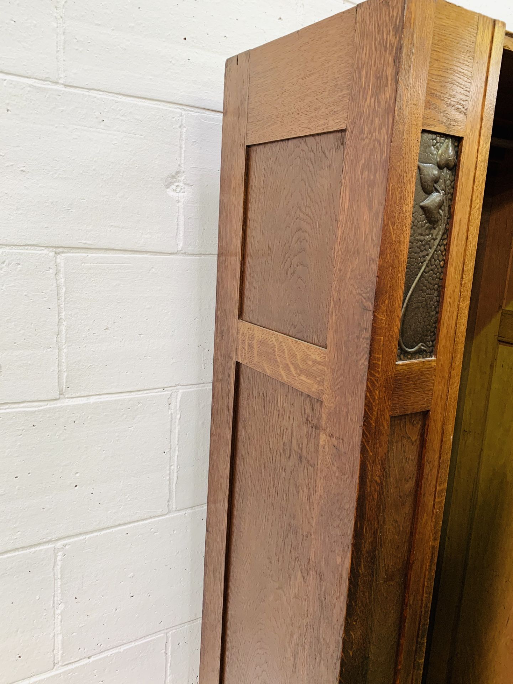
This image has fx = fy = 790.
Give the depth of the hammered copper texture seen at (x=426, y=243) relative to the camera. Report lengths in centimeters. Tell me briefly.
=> The hammered copper texture seen at (x=426, y=243) sits about 102 cm away.
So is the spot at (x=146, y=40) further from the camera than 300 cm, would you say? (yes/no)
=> No.
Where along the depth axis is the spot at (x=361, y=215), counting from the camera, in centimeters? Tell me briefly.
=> Roughly 100 cm.
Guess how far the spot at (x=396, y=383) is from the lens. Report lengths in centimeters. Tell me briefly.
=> 103 cm or so.
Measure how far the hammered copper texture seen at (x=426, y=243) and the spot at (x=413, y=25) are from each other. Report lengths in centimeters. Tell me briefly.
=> About 26 cm apart.
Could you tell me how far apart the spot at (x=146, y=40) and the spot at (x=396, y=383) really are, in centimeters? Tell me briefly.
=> Roughly 68 cm.
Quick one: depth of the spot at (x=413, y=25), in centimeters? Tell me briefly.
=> I'd estimate 93 cm.
